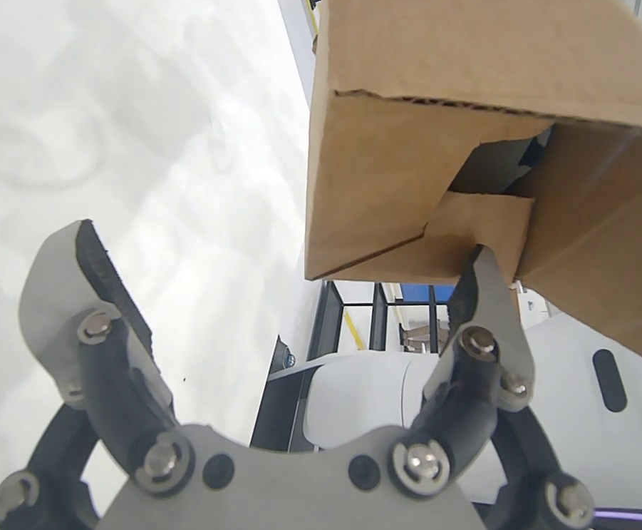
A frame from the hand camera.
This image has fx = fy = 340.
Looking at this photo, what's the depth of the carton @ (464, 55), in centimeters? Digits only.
6.2

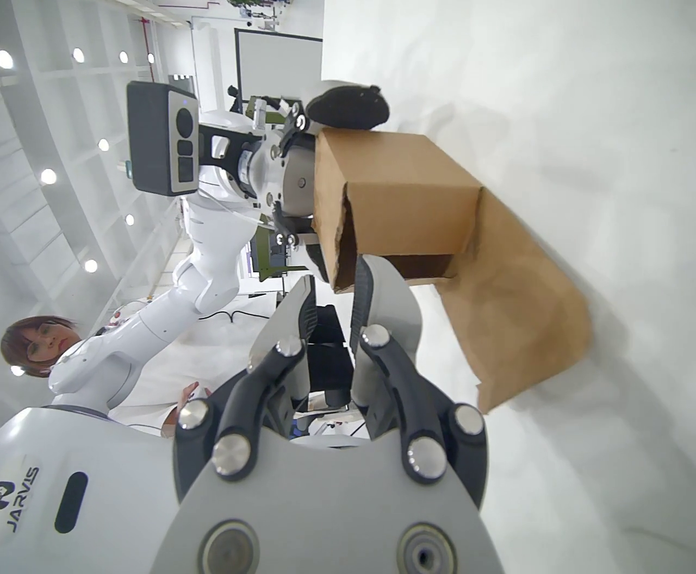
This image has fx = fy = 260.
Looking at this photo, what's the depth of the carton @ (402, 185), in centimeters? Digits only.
12.7

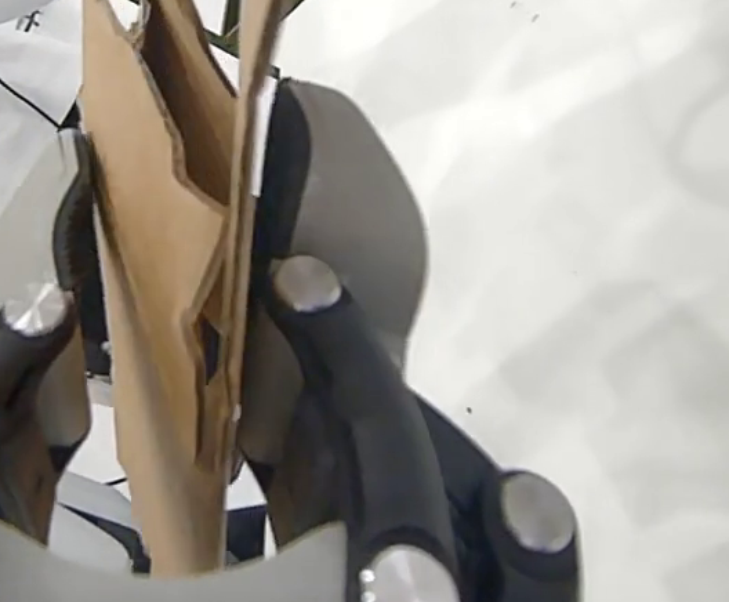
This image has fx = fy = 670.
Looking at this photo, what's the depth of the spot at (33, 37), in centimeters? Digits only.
69.5

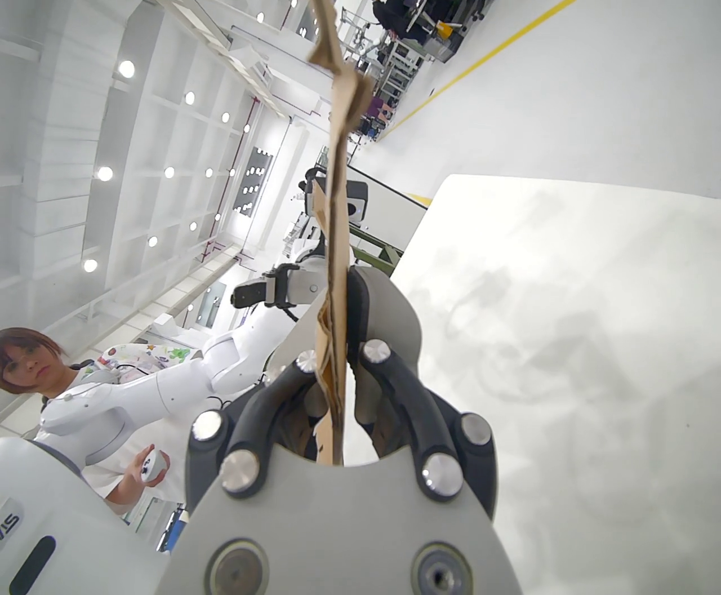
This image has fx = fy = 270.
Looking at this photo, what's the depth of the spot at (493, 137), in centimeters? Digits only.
160.9

